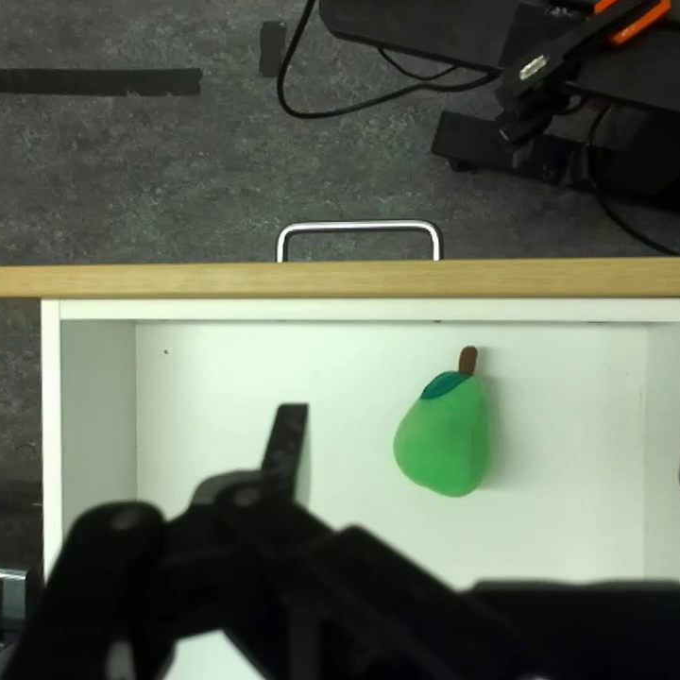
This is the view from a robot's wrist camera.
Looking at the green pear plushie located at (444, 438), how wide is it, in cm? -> 5.3 centimetres.
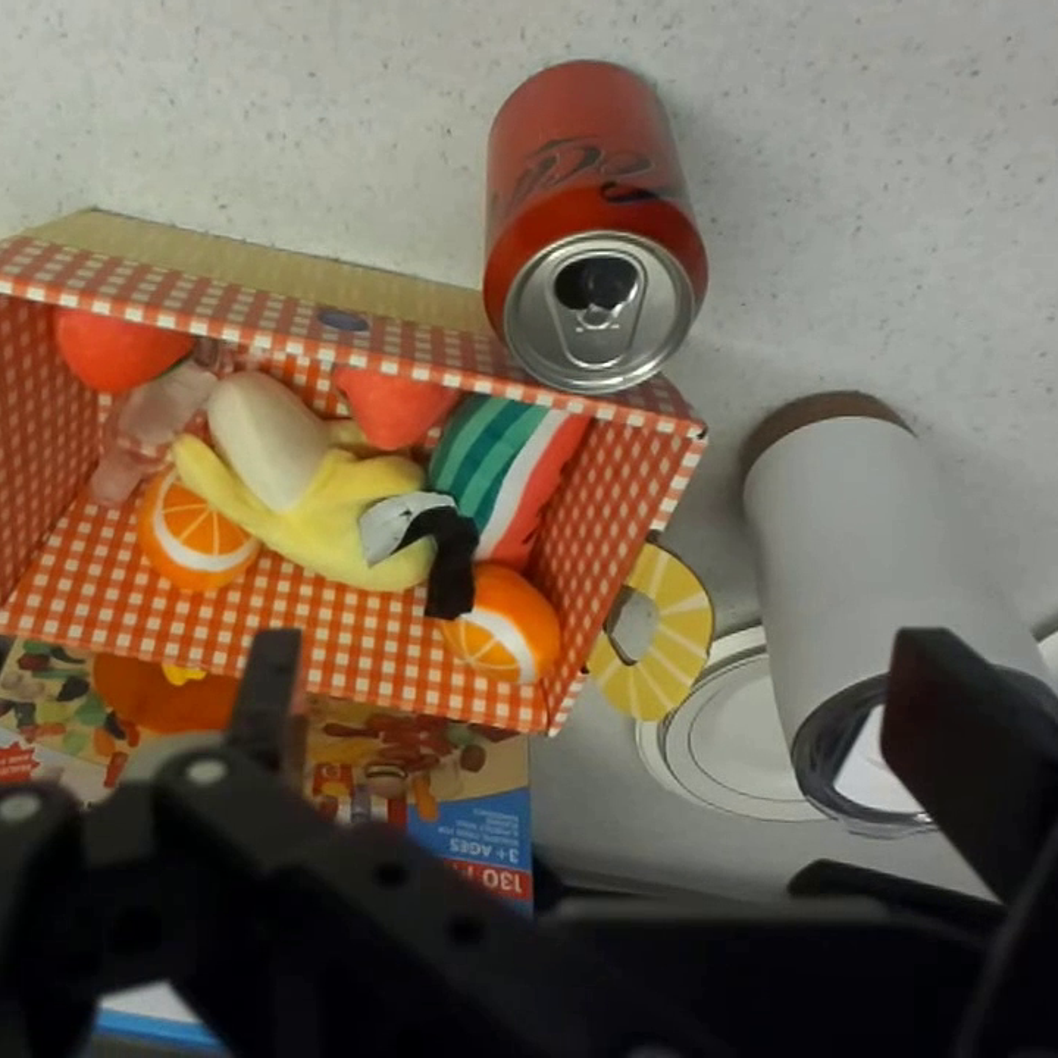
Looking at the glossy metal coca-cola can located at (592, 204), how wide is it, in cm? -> 6.0 centimetres.
